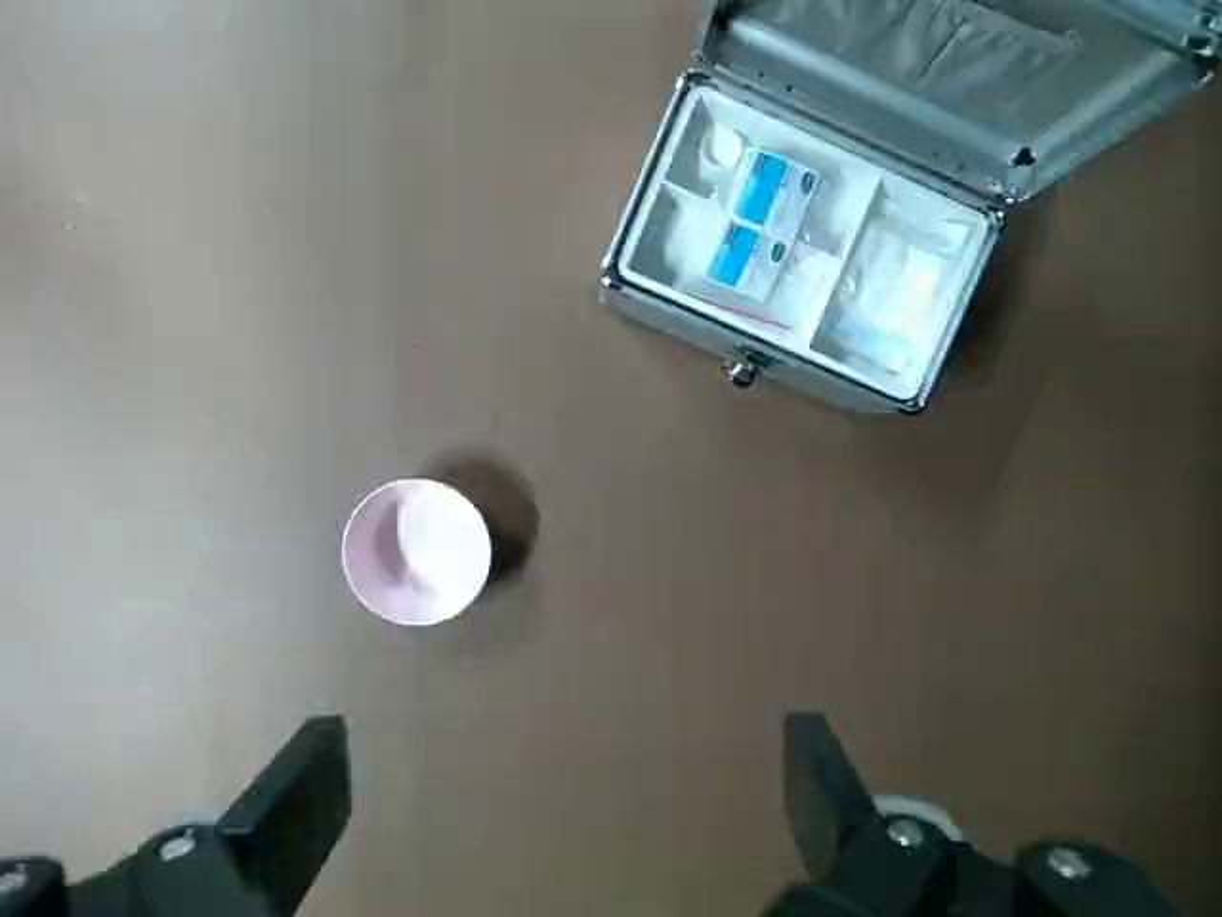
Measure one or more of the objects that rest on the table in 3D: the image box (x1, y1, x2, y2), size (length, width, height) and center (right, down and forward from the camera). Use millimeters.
pink cup: [342, 480, 493, 627], [118, 116, 31], [-161, 77, 620] mm

